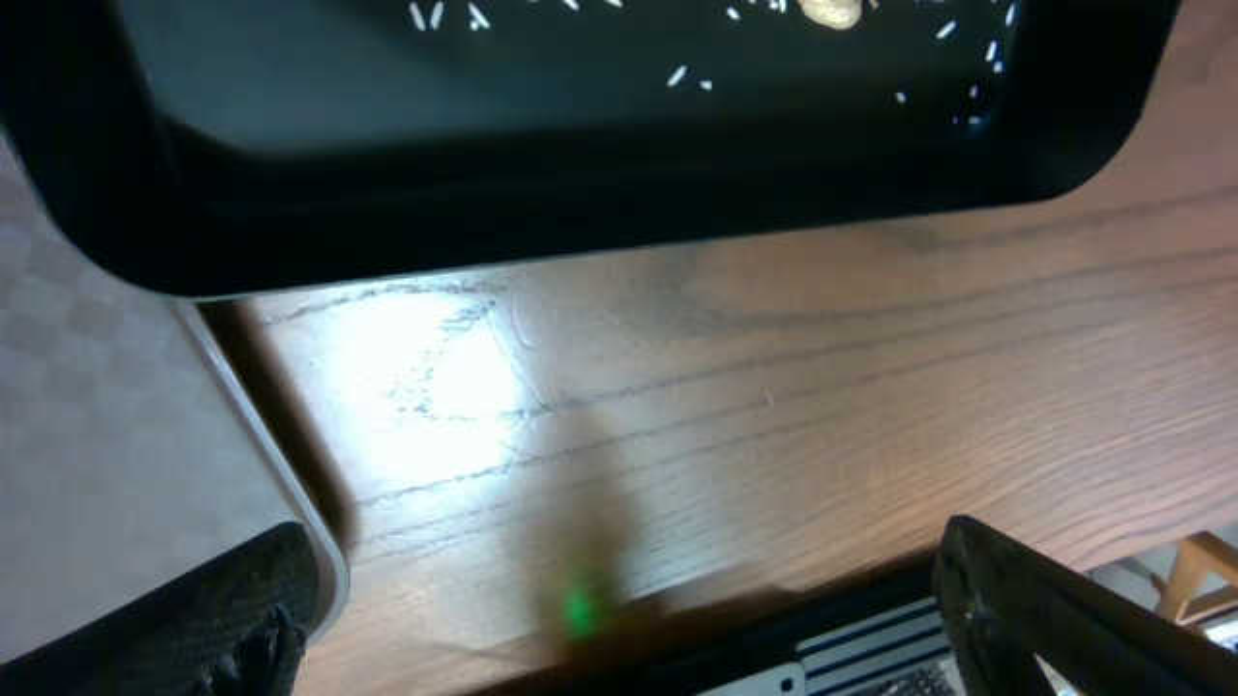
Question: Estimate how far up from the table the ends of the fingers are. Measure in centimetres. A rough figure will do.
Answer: 13cm

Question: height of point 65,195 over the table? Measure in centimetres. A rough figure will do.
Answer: 4cm

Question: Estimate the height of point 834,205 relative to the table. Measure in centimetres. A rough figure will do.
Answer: 3cm

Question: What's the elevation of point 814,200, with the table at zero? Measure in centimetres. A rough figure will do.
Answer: 2cm

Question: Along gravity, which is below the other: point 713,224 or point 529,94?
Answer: point 529,94

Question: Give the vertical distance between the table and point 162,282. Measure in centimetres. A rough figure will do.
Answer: 4cm

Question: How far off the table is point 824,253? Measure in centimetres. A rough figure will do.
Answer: 0cm

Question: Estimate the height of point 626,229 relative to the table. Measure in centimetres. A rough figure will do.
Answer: 3cm

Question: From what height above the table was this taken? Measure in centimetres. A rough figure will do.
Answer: 19cm

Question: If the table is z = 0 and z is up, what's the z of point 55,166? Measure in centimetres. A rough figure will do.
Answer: 4cm

